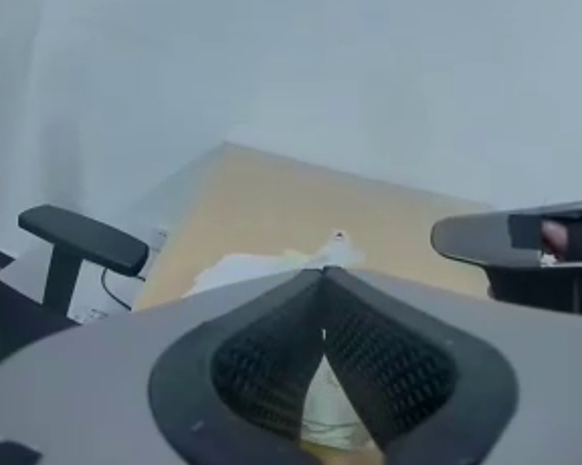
Along the viewing direction, how far away is the pack at (326, 405)? Roughly is fine. Tell me briefly.
Around 180 millimetres.
Distance of the spot at (75, 219) from the lens? Roughly is fine. Tell me briefly.
Depth: 498 millimetres.
Along the viewing direction, how far away is the spot at (63, 83)? Roughly is fine. Tell me briefly.
728 millimetres from the camera.
In this photo, does the spot at (110, 296) lie less than 1200 millimetres from the point the shot was taken from? True or false?
true
need distance the pack at (326, 405) to the spot at (229, 247)
Roughly is fine. Tell me briefly.
I get 235 millimetres.
